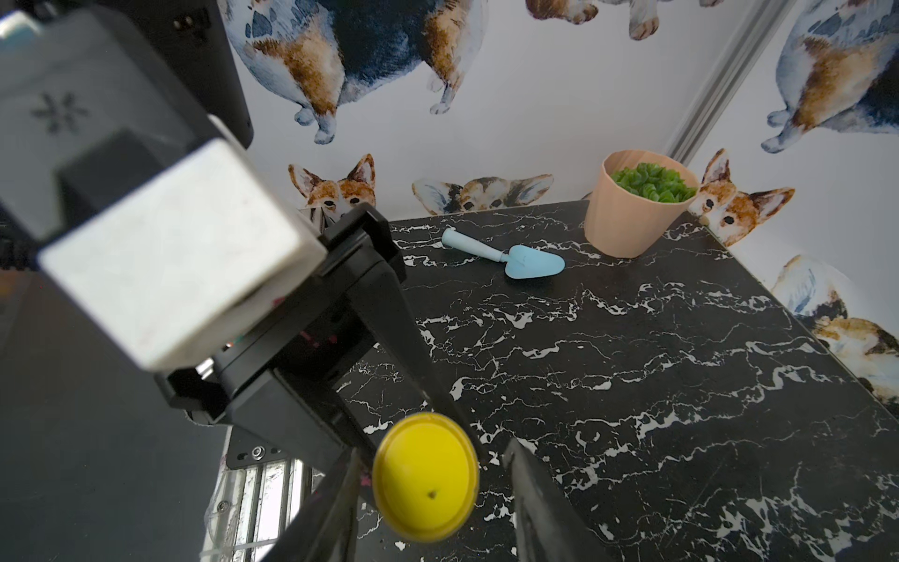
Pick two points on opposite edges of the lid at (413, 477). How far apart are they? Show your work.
Real size ≈ 2.9 cm
Endpoints: (372, 477), (479, 477)
Size in the image = 479 - 372 = 107 px
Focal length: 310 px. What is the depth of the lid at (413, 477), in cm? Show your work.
Distance = focal length * real size / size in the image = 310 * 2.9 / 107 = 8.4 cm
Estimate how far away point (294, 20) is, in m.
0.392
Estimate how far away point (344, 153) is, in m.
0.525
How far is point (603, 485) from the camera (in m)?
0.335
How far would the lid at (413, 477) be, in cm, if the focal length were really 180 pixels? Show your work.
Distance = focal length * real size / size in the image = 180 * 2.9 / 107 = 4.9 cm
